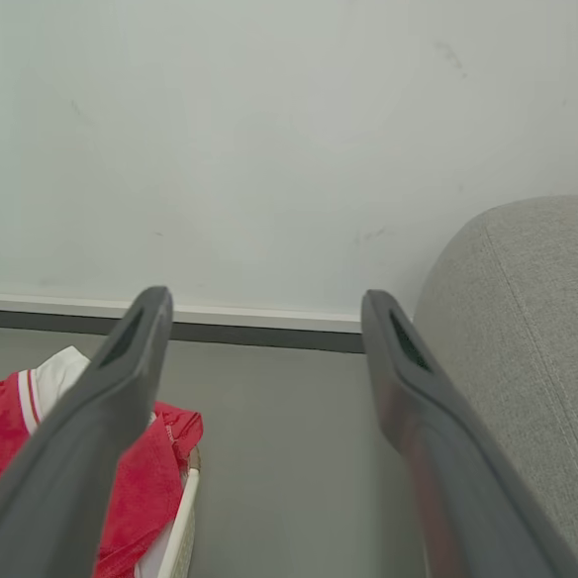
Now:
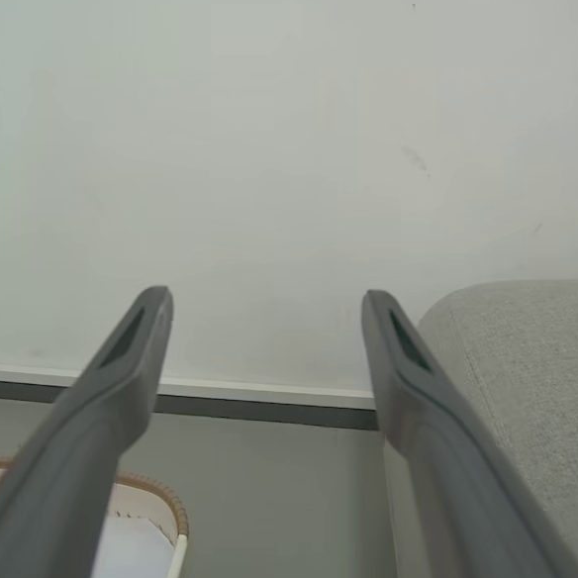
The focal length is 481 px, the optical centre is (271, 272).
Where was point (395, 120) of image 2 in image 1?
[427, 6]
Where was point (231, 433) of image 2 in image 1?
[245, 360]
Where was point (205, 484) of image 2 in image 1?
[220, 412]
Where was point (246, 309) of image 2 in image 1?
[258, 233]
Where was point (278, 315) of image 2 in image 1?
[292, 238]
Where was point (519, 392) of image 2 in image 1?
[571, 324]
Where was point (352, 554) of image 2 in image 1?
[371, 482]
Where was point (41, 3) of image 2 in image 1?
out of view
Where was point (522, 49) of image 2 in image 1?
out of view
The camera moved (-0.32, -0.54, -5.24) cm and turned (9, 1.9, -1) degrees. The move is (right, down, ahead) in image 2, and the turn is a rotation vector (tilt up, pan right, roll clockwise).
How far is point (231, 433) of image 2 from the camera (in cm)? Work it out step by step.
Same point in image 1: (245, 360)
Lens distortion: small
With the camera's turn undone = (245, 360) rotated by (-9, -1.9, 1) degrees = (225, 441)
Parallax in y = 441 - 433 = 8 px, too small to triangulate
Depth ≈ 76.2 cm
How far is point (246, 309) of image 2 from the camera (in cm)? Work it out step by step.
Same point in image 1: (258, 233)
Lens distortion: small
With the camera's turn undone = (258, 233) rotated by (-9, -1.9, 1) degrees = (242, 308)
Parallax in x = 242 - 246 = -4 px, too small to triangulate
Depth ≈ 70.0 cm
